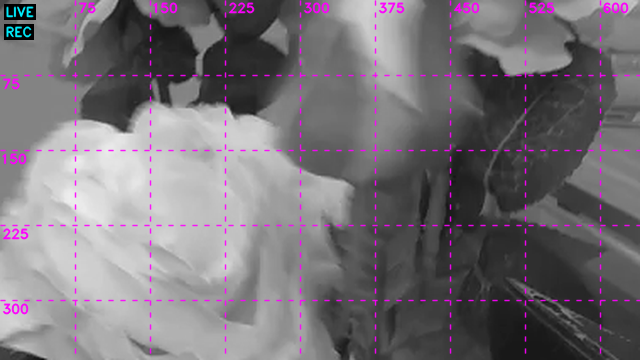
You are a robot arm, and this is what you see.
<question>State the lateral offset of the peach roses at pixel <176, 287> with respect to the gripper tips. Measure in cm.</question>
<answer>left 1.7</answer>
